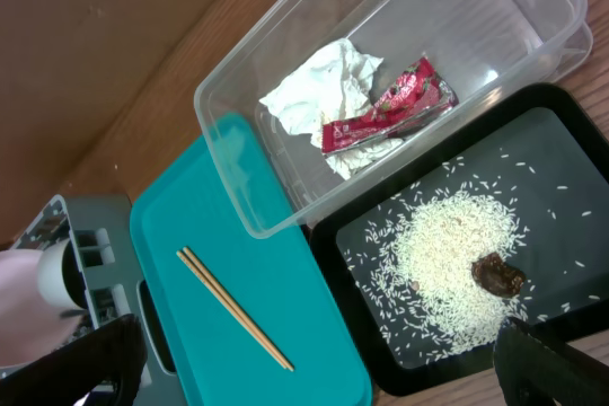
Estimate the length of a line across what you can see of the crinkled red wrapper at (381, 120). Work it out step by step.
Real size: about 12.4 cm
Edge pixels: (333, 154), (442, 79)
Size in the image = sqrt((442 - 333)^2 + (154 - 79)^2) = 132 px
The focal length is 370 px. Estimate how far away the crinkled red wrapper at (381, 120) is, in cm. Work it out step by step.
Depth = focal length * real size / size in the image = 370 * 12.4 / 132 = 34.8 cm
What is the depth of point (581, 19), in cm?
22.6
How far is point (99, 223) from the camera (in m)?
0.574
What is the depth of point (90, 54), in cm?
51.9
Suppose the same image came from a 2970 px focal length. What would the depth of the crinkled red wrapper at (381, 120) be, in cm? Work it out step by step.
Depth = focal length * real size / size in the image = 2970 * 12.4 / 132 = 279.0 cm
